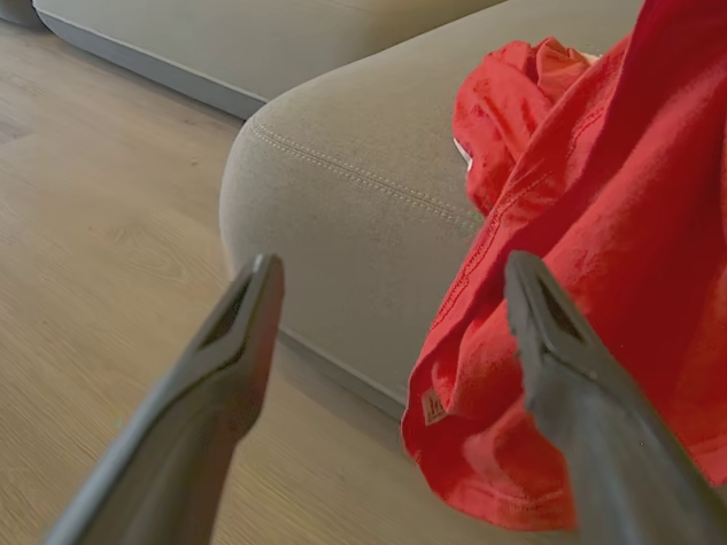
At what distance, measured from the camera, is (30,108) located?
1.230m

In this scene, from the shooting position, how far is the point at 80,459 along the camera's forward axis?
0.653 m

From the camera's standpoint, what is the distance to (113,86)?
132.8cm

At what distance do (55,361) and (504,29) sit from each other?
728mm

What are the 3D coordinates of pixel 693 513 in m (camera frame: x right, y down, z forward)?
(0.035, 0.026, 0.061)

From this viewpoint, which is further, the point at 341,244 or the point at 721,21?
the point at 341,244

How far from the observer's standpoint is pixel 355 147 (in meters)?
0.505

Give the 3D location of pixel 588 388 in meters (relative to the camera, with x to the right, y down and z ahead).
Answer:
(0.031, 0.016, 0.078)

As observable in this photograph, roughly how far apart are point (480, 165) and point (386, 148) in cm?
11.2

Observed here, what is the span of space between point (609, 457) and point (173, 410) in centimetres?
5.5

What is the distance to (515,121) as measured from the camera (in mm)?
423

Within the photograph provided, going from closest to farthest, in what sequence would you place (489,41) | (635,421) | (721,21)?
(635,421)
(721,21)
(489,41)

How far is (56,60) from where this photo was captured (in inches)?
55.69

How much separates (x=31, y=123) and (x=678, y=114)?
1321 mm

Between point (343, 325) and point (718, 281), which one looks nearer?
point (718, 281)

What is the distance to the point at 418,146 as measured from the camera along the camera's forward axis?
0.490 m

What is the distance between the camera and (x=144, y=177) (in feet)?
3.486

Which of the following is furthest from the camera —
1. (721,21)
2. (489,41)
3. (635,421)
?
(489,41)

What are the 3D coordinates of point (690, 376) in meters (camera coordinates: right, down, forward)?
(0.103, 0.033, 0.174)

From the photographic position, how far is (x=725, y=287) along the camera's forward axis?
0.516 ft

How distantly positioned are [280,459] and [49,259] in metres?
0.499

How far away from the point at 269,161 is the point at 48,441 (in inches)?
16.26

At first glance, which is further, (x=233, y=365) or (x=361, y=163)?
(x=361, y=163)
